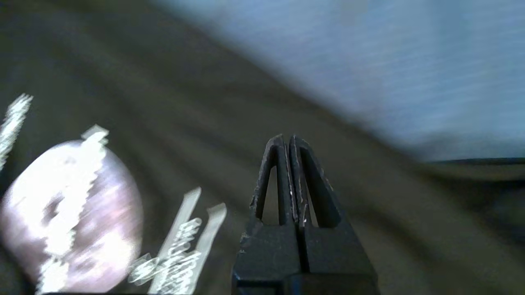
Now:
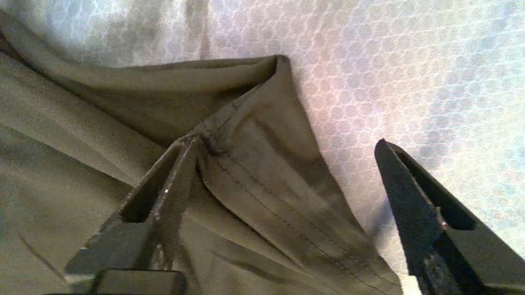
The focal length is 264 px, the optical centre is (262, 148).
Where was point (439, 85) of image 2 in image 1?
out of view
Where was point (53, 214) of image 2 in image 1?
[372, 265]
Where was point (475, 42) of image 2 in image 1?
out of view
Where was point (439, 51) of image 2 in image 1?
out of view
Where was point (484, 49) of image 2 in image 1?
out of view
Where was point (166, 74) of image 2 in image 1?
[477, 169]
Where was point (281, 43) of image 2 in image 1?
out of view
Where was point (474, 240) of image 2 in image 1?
on the gripper
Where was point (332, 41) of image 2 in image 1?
out of view
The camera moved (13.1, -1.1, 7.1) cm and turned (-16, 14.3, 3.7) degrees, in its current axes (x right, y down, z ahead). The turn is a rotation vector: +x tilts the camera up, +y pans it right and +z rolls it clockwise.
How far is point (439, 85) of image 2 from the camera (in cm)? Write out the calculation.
In image 1: out of view, so can't triangulate
Depth by eye ≈ 13.7 cm
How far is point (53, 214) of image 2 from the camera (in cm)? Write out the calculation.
In image 1: (372, 265)
Lens distortion: small
Without the rotation = (372, 265) rotated by (16, -14.3, -3.7) degrees = (299, 175)
Parallax in x = 299 - 53 = 246 px
Pixels from centre = 299 - 262 = 37 px
Depth = (focal length × move right - pixels from centre × move ahead) / parallax = (264 × 13.1 - 37 × 7.1) / 246 = (3458.4 - 262.7) / 246 = 3195.7 / 246 = 13.0 cm
